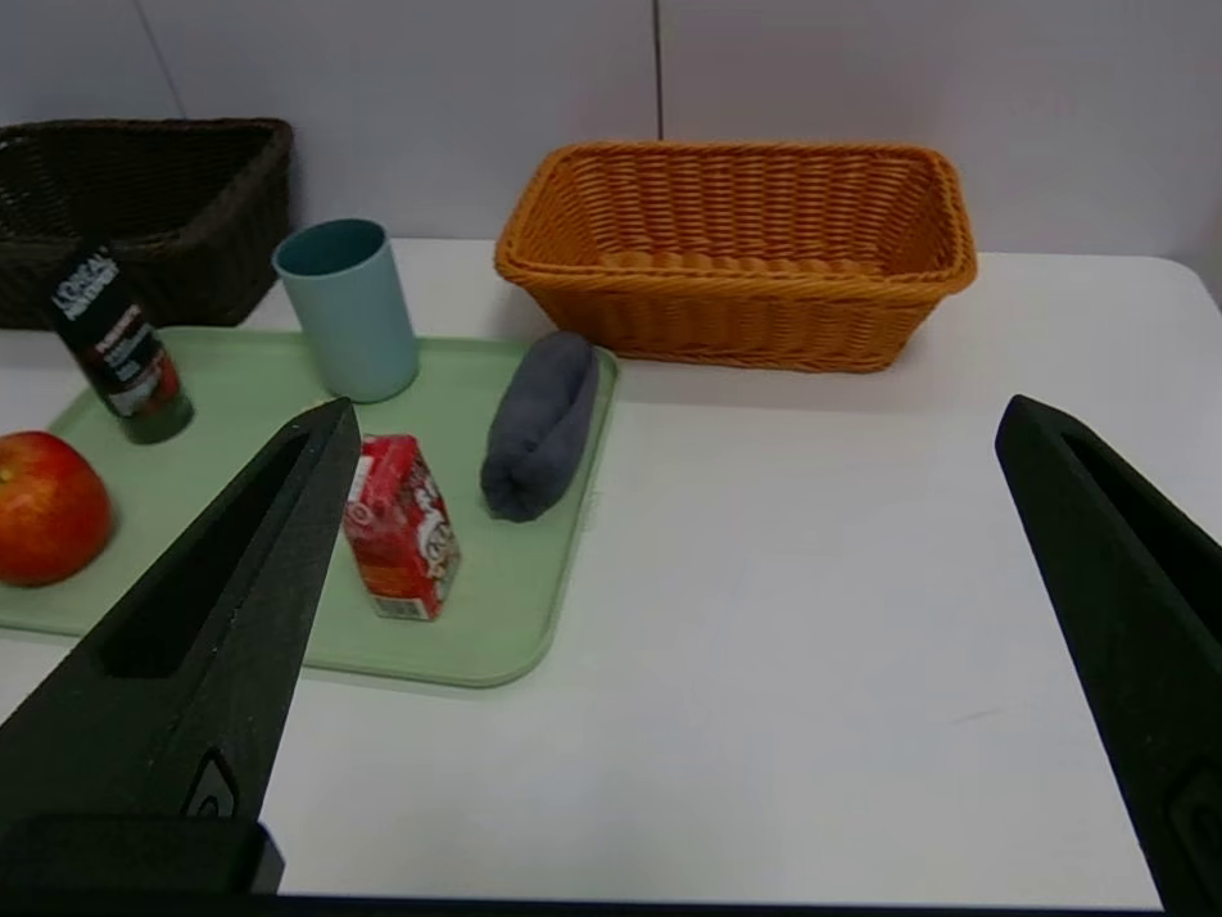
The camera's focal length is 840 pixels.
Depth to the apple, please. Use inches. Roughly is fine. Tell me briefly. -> Estimated at 17 in.
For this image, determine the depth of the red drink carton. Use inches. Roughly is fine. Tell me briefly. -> Around 15 in.
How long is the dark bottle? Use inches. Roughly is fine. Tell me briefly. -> Somewhere around 5 in.
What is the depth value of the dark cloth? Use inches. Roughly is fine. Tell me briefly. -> The dark cloth sits about 18 in away.
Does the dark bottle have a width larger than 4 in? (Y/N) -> N.
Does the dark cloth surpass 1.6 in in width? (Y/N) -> Y.
